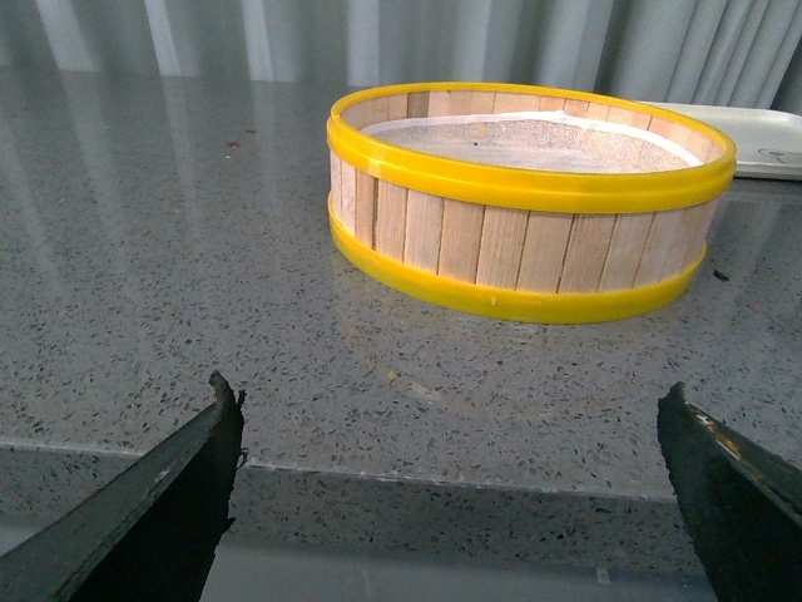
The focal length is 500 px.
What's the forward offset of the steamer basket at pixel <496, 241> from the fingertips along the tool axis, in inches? 4.6in
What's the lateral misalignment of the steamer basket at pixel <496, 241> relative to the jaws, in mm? right by 32mm
